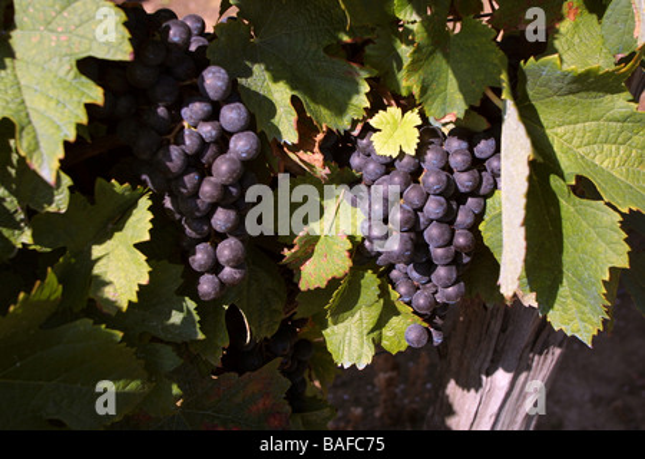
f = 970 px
Judging from the image, the bunch of purple grapes at pixel 187,139 is about 15.0 cm long.
Along the camera's viewing axis, the bunch of purple grapes at pixel 187,139 is 49.8 cm out.
Seen from the camera, the green grape leaf at pixel 565,254 lies at a depth of 54.3 cm.
